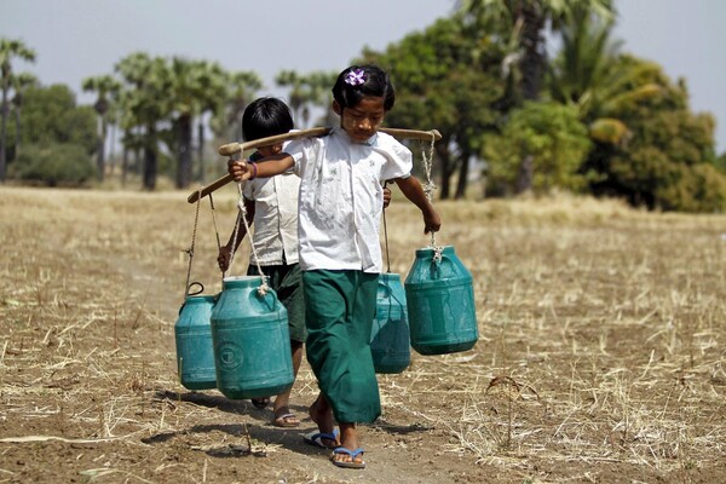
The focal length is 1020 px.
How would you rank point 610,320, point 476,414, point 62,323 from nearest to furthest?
point 476,414 < point 62,323 < point 610,320

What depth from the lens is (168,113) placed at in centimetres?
5194

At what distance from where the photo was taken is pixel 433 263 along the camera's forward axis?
4.70 meters

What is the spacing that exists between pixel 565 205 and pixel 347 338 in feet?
80.8

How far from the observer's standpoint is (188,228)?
2034 centimetres

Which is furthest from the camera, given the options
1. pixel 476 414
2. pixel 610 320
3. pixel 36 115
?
pixel 36 115

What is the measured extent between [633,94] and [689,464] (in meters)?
40.6

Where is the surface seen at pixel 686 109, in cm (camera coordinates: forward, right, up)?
(4925, 1556, 637)

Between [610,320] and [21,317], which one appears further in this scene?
[610,320]

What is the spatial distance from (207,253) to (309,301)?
10879mm

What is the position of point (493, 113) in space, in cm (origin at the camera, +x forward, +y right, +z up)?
(4428, 562, 557)

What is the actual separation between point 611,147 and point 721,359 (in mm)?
39309

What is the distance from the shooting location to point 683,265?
1459cm

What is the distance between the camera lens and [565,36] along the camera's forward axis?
41.5m

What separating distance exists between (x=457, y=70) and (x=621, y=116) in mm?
7886

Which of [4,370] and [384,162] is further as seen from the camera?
[4,370]

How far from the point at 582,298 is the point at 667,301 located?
89 centimetres

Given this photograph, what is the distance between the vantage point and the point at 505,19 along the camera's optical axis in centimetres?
3891

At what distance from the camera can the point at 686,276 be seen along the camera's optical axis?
1286 cm

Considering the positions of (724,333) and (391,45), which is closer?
(724,333)

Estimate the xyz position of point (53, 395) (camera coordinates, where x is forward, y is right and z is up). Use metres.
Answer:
(5.05, -1.52, -0.75)

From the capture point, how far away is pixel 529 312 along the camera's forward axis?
923 cm

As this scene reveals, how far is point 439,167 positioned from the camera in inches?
2926
